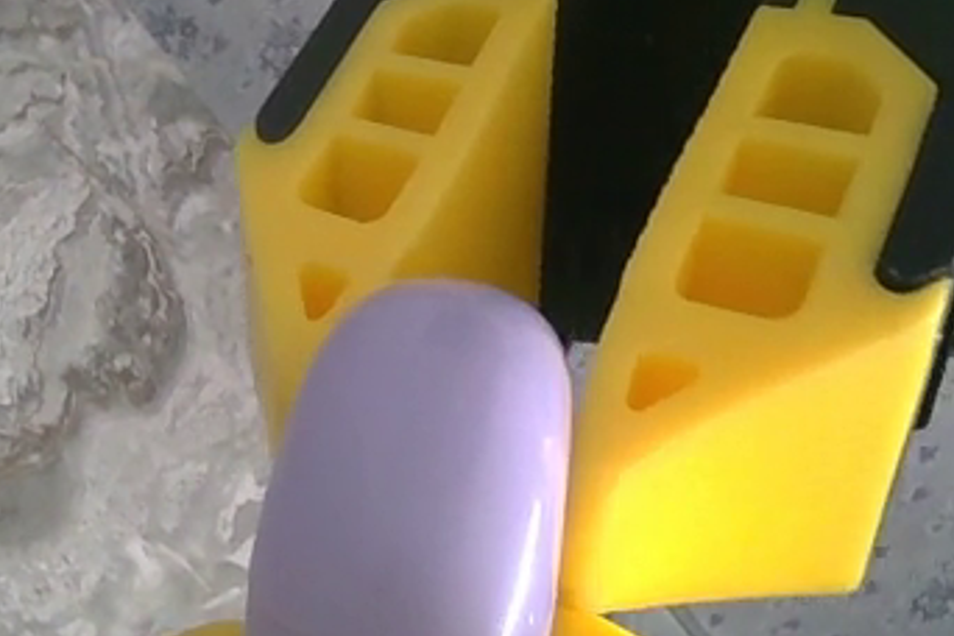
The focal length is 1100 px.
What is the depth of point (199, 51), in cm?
71.4
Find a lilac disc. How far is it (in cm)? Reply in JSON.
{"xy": [408, 587], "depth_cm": 6.3}
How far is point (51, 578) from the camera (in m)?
0.398
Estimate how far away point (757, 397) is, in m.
0.086
